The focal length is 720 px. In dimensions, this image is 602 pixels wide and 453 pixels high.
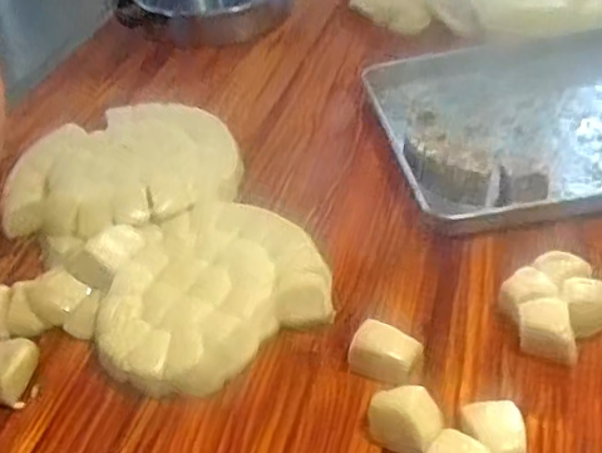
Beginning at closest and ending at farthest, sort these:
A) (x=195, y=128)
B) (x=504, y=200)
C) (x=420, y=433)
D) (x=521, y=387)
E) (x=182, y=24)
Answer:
(x=420, y=433) < (x=521, y=387) < (x=504, y=200) < (x=195, y=128) < (x=182, y=24)

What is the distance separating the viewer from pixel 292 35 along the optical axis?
1322 mm

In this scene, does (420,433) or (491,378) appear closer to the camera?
(420,433)

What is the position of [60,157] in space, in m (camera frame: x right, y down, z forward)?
(-0.342, -0.098, 1.012)

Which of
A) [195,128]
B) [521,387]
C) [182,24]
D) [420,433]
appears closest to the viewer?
[420,433]

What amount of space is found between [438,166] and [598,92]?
37.1cm

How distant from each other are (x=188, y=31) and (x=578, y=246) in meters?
0.810

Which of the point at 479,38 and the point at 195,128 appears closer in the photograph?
the point at 195,128

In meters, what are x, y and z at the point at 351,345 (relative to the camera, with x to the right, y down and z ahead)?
(0.052, 0.123, 0.743)

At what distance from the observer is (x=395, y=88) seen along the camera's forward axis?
115.0 cm

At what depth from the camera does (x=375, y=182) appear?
0.965m

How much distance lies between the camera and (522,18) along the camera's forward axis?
1.268 meters

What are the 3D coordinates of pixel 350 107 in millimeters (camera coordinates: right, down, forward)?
(79, -190, 1143)

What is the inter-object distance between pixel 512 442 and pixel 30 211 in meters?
0.683

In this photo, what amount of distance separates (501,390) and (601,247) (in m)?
0.267

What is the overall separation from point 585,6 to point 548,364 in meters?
0.783

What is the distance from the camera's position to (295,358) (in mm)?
773

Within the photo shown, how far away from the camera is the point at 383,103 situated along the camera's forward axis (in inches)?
45.12

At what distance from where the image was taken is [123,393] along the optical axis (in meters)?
0.762

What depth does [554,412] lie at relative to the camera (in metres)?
0.699

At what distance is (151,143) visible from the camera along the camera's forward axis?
104.4 cm

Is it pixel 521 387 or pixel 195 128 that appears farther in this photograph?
pixel 195 128

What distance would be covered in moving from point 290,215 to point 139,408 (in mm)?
342
